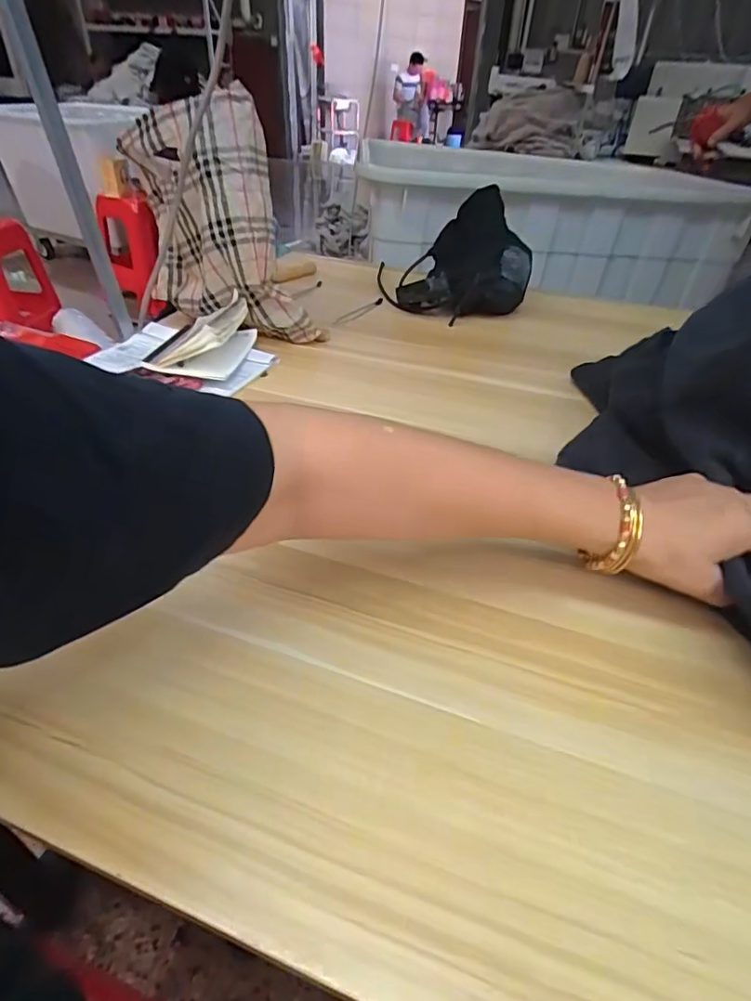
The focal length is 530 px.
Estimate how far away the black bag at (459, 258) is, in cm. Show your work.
Opposite edges: (382, 297), (504, 204)
Physical span ≈ 24.4 cm
Span in the image = √((504 − 382)² + (297 − 204)²) = 153 px
Distance from the camera = focal length × physical span / span in the image = 530 × 24.4 / 153 = 84.5 cm
